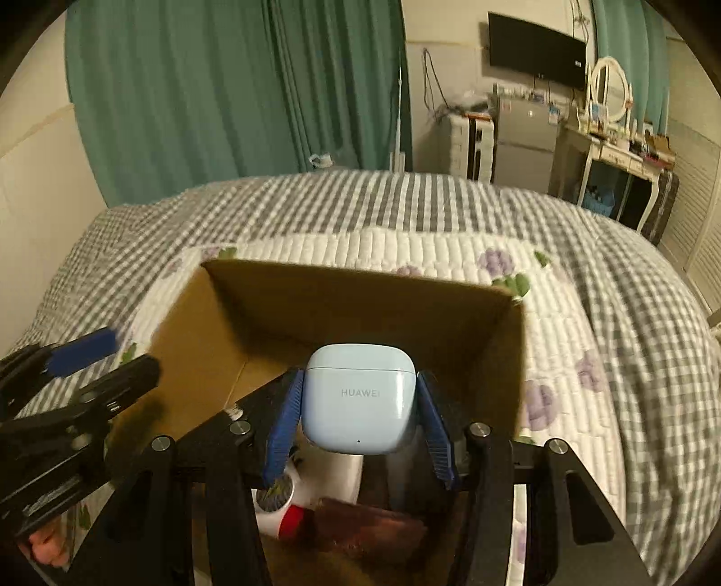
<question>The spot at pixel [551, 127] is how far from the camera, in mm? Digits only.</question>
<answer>1127</answer>
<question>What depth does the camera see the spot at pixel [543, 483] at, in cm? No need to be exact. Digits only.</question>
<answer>5</answer>
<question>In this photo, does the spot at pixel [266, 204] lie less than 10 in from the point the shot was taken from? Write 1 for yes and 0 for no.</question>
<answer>0</answer>
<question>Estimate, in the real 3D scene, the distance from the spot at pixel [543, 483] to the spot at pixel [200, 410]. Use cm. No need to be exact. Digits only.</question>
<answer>24</answer>
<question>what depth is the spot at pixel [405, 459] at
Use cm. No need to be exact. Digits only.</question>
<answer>16</answer>
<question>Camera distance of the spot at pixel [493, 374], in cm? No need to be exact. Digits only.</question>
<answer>15</answer>
